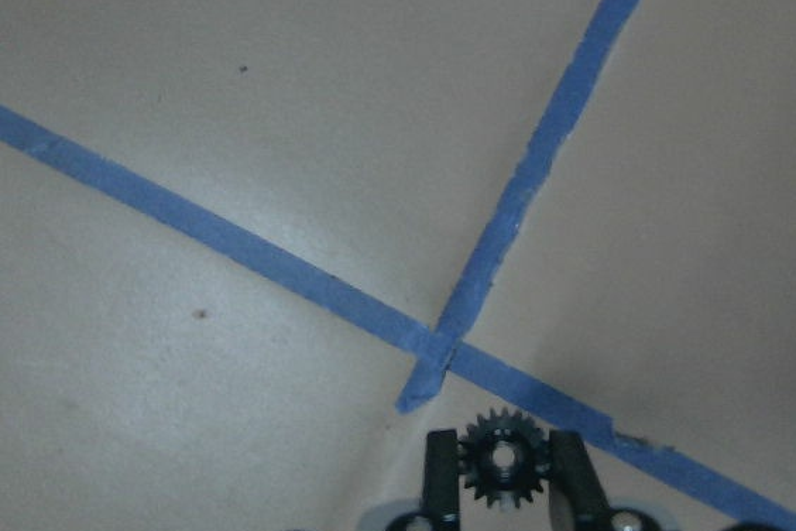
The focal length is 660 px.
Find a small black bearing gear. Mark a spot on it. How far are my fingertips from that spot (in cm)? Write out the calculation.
Where the fingertips would meet: pixel (502, 472), depth ≈ 16.0 cm
Small black bearing gear: pixel (503, 448), depth ≈ 16.3 cm
Forward = object depth - fingertip depth = 16.3 - 16.0 = 0.3 cm
Right of the fingertips ≈ 0.0 cm
Down from the fingertips ≈ -0.5 cm
Distance = √(forward² + right² + down²) = √(0.3² + 0.0² + (-0.5)²) = 0.6 cm
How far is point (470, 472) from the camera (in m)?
0.158
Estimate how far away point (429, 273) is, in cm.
19.8
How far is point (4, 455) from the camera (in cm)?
20.9
